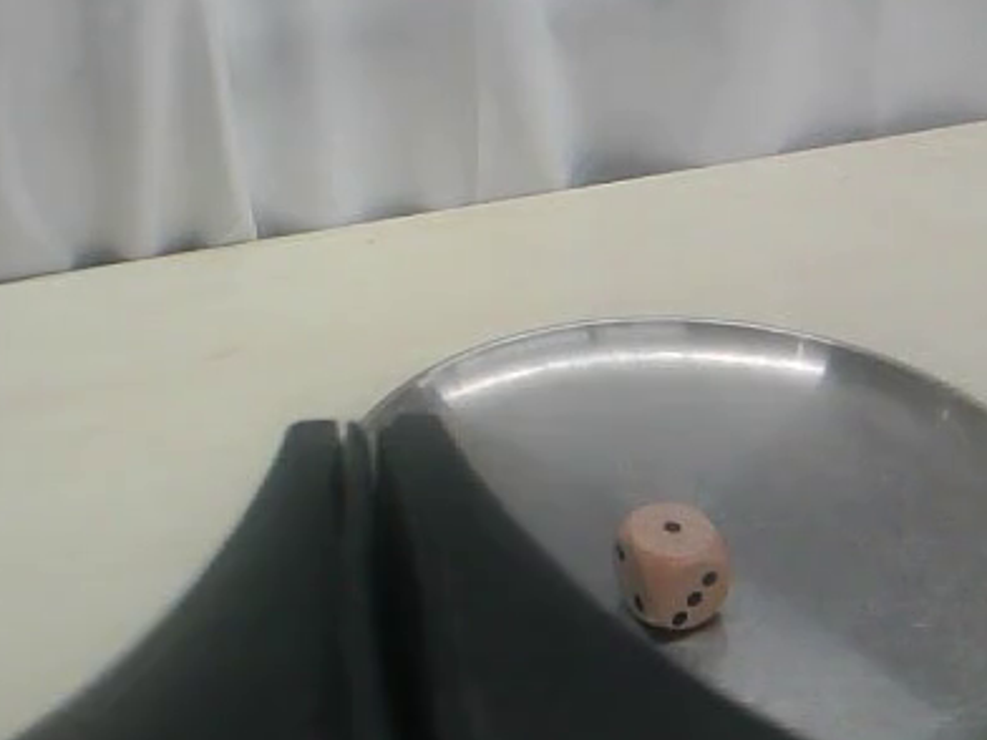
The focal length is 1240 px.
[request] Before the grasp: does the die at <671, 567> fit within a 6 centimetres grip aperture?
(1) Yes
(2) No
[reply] 1
